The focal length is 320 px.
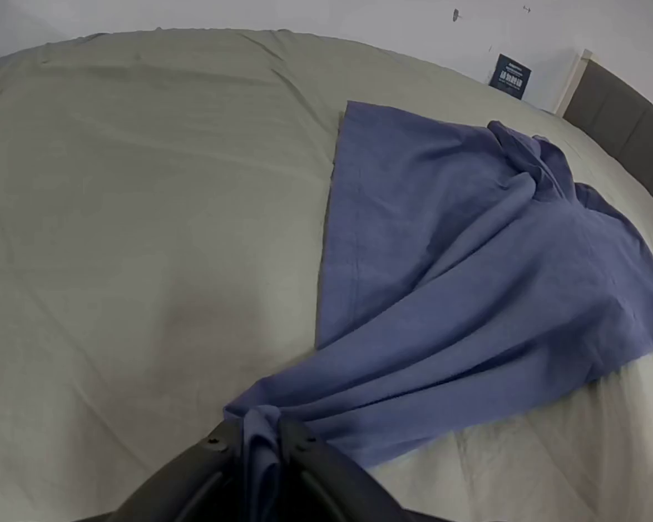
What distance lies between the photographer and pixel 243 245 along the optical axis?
16.8 cm

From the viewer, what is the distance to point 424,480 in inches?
4.66

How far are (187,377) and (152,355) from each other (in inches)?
0.75

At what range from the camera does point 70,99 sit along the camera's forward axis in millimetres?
249

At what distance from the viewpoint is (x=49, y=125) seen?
0.21 meters

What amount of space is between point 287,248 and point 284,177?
6.7cm

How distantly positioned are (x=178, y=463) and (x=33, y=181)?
23.3 centimetres

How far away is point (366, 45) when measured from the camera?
74.1 centimetres

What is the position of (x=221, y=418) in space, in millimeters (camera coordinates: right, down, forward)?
(-40, 63, 110)

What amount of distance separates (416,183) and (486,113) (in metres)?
0.43

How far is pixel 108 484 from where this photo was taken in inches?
3.12

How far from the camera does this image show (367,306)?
0.16 meters

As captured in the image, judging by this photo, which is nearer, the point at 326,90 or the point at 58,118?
the point at 58,118

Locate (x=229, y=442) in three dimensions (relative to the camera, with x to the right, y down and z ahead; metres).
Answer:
(-0.027, 0.055, 0.081)

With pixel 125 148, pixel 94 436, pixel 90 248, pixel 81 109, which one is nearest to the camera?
pixel 94 436

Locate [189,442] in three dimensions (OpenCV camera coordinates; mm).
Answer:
(-51, 71, 101)

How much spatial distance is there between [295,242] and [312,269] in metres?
0.02

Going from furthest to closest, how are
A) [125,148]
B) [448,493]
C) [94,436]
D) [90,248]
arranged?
[125,148], [90,248], [448,493], [94,436]

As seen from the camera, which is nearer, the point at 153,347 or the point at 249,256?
the point at 153,347

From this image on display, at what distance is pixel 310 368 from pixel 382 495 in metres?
0.07

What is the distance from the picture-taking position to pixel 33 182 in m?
0.16

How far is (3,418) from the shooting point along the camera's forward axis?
7.4cm
